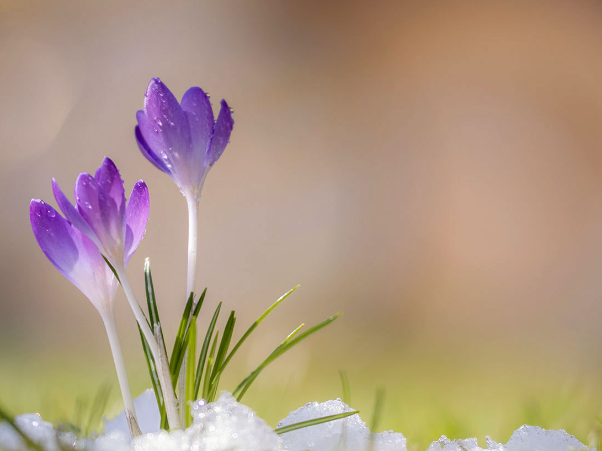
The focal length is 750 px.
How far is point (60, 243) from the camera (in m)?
0.223
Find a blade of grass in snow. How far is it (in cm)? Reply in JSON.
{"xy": [189, 370], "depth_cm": 22.8}
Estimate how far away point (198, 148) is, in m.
0.232
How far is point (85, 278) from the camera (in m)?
0.230
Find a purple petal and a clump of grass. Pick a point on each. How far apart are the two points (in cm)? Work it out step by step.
Purple petal: pixel (73, 255), depth ≈ 22.6 cm
Clump of grass: pixel (211, 350), depth ≈ 25.2 cm
Offset across the image ≈ 5.1 cm
Depth offset = 25.2 − 22.6 = 2.6 cm
Total distance = √(offset across the image² + depth offset²) = √(5.1² + 2.6²) = 5.7 cm
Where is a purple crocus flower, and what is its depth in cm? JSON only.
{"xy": [115, 239], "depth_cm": 21.5}
